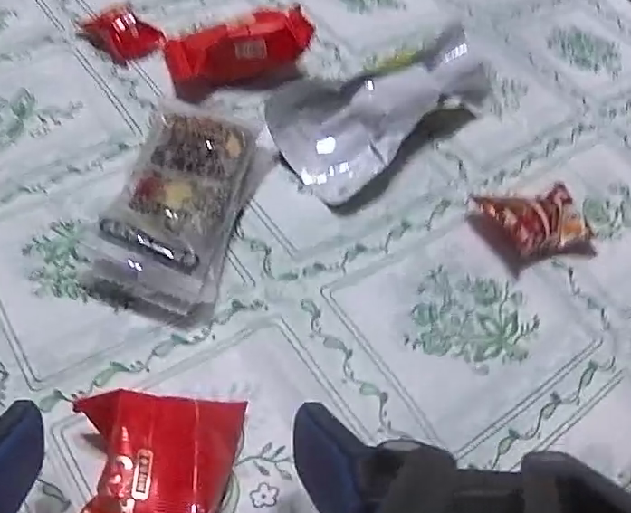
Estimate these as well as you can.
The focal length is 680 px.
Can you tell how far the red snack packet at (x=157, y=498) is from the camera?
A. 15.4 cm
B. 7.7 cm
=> A.
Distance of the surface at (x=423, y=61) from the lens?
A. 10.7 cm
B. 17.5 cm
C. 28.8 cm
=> C.
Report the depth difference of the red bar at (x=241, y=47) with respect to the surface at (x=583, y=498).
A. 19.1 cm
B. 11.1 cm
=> A.
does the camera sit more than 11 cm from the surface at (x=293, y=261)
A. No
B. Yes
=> B.
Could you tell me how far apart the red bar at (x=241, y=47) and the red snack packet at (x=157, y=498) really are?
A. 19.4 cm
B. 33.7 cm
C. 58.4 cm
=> A.
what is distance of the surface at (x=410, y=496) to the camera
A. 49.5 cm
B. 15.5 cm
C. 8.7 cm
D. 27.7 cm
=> C.
